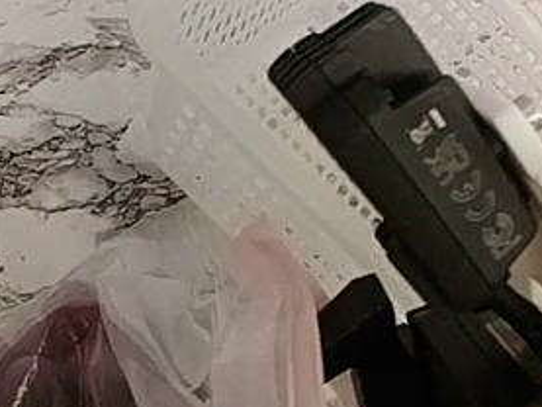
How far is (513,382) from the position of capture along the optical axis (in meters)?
0.128

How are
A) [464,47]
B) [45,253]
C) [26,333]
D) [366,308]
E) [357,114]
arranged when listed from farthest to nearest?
1. [464,47]
2. [45,253]
3. [26,333]
4. [366,308]
5. [357,114]

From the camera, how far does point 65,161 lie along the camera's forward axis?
12.47 inches

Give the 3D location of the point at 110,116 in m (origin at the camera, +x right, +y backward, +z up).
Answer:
(-0.085, -0.341, 0.046)

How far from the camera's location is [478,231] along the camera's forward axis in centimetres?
10.7

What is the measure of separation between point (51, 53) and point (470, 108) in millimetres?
288

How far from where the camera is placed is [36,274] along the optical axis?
0.930ft

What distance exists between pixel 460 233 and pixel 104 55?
293 mm

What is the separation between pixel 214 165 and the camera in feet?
0.972

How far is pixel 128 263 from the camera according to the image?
0.308m

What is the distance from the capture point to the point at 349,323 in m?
0.161

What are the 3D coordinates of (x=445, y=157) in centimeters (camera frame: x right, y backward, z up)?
(2.7, -10.2, 0.7)

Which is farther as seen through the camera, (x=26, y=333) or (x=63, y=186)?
(x=63, y=186)

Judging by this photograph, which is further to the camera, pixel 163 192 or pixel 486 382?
pixel 163 192

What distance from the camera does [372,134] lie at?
9.8 centimetres

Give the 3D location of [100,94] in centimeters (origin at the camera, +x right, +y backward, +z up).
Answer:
(-9.2, -34.5, 5.8)

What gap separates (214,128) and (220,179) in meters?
0.065

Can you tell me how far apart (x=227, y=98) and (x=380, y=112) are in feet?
0.490

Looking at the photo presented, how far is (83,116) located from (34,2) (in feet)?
0.258

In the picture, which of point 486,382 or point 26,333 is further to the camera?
point 26,333

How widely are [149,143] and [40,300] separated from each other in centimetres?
10.9

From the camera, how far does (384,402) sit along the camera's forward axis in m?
0.161

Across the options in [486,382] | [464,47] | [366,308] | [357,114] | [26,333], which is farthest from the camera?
[464,47]
